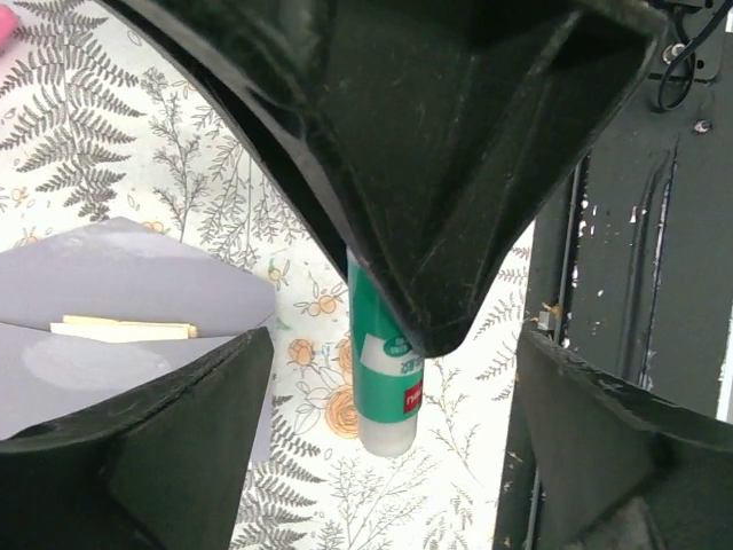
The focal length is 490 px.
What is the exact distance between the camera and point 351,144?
0.233 ft

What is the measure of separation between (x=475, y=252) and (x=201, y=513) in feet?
0.26

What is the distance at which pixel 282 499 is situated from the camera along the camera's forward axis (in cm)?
36.1

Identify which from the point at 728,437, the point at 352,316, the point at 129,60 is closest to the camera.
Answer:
the point at 728,437

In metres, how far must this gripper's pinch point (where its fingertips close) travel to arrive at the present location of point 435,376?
0.21

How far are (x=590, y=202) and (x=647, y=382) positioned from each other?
137 millimetres

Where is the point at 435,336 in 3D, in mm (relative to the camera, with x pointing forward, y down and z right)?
(107, 13, 15)

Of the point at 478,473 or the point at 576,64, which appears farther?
the point at 478,473

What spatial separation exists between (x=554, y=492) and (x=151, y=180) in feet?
1.07

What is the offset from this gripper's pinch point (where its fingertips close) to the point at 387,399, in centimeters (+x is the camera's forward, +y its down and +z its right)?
(-2.4, 1.1, -0.2)

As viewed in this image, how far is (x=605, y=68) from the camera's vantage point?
0.268ft

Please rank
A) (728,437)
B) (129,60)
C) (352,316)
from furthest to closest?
(129,60) → (352,316) → (728,437)

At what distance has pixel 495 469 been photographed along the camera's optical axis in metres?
0.35

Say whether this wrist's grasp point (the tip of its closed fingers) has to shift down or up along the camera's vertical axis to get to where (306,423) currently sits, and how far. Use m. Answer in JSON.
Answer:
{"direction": "down", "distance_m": 0.087}

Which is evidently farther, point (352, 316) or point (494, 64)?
point (352, 316)

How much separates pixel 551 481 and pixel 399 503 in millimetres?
273

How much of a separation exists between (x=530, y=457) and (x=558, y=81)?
0.33m

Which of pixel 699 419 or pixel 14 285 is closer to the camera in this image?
pixel 699 419

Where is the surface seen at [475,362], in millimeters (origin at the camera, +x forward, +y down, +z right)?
(351, 63, 79)

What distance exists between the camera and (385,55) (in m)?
0.07

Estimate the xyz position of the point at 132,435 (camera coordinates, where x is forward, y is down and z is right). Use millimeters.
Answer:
(76, 24, -35)

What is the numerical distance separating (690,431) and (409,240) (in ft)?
0.18

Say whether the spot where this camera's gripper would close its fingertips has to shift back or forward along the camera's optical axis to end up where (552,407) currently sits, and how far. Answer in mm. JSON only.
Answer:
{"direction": "back", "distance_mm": 36}

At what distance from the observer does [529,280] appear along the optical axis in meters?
0.35

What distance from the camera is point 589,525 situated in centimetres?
9.0

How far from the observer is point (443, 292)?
101 mm

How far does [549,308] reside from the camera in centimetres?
35.2
